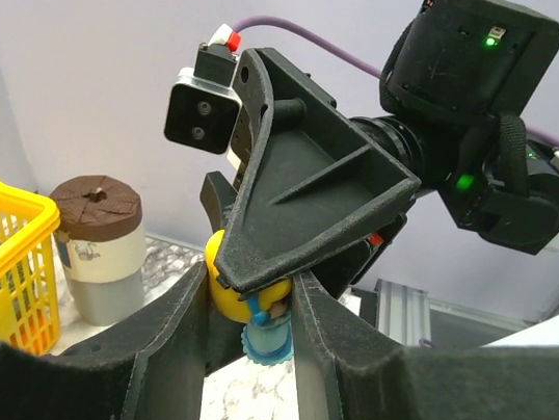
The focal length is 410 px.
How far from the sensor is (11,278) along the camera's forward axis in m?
0.449

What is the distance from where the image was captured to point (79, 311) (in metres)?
0.618

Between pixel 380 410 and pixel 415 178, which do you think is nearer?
pixel 380 410

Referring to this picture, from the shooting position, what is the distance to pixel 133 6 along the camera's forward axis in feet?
1.977

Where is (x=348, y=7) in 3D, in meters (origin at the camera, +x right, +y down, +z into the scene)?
(0.091, -0.266, 0.543)

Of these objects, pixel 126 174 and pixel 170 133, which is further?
pixel 126 174

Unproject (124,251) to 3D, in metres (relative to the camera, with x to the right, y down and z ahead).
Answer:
(-0.207, 0.055, 0.534)

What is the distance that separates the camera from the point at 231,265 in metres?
0.114

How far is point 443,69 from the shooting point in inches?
8.16

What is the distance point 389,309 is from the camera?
0.728 metres

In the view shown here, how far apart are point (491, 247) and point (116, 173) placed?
0.698 meters

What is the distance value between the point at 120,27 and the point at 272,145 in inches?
22.93

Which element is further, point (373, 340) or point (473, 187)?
point (473, 187)

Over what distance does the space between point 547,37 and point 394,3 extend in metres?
0.373

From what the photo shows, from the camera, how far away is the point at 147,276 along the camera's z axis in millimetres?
716

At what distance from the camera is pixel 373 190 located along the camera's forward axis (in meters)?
0.159

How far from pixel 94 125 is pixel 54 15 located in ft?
0.608

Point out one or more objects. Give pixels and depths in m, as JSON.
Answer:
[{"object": "brown-lidded cylindrical tub", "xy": [95, 245], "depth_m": 0.505}]
